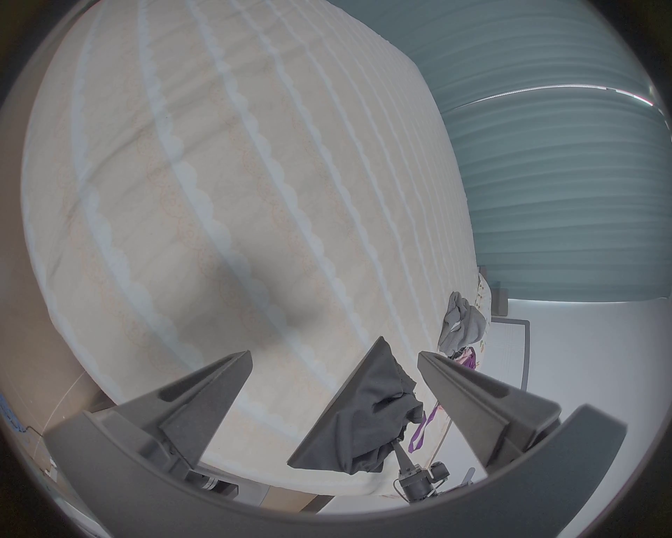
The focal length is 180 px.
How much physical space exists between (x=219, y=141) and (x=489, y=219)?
1.695 meters

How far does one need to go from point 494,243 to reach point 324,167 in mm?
1690

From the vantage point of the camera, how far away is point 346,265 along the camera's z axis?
220 mm

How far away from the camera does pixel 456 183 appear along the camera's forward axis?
741 millimetres

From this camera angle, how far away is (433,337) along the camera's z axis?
1.446 ft

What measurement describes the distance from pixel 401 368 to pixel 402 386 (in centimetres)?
4.7

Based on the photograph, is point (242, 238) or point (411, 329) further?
point (411, 329)

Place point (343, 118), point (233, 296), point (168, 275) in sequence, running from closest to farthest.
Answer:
point (168, 275), point (233, 296), point (343, 118)

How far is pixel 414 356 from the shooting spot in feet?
1.201

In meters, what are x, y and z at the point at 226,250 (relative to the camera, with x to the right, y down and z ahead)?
(-0.087, -0.015, 0.132)

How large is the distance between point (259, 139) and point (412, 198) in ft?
1.037

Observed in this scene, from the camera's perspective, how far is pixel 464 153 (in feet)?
3.293

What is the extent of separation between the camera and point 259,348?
0.487 feet

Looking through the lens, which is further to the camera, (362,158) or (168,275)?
(362,158)

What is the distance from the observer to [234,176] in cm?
13.3

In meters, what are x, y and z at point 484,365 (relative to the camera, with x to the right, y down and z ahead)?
(1.046, 0.677, 0.952)

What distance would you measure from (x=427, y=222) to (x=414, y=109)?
1.324ft

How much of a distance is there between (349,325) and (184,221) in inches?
8.00

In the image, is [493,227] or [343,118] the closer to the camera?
[343,118]

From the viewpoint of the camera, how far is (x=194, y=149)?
108 millimetres

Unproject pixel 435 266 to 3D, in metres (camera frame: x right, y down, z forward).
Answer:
(0.264, -0.008, 0.441)

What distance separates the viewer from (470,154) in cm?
97.6

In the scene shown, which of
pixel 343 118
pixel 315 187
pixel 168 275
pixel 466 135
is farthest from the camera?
pixel 466 135
